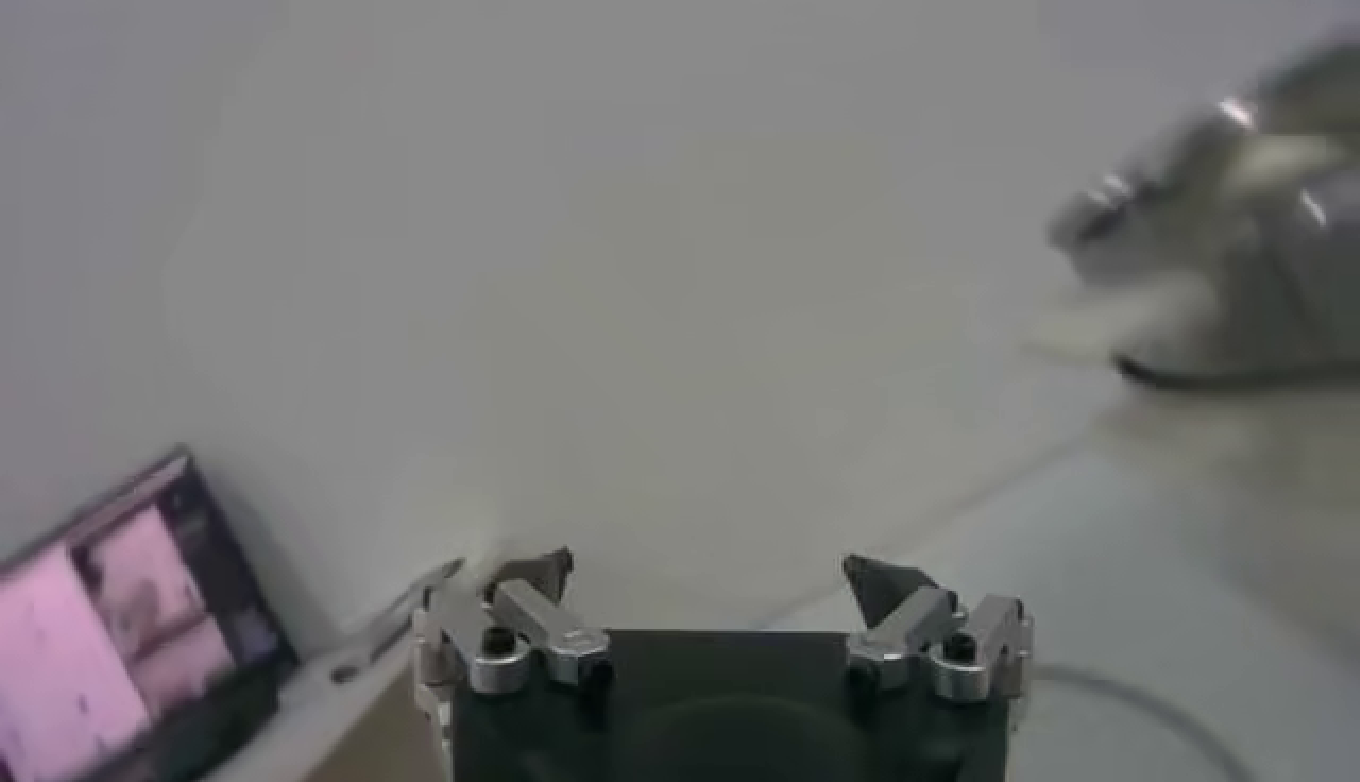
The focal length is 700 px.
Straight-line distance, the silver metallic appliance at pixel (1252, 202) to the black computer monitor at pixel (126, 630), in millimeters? 963 mm.
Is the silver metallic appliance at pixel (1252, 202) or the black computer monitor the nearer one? The silver metallic appliance.
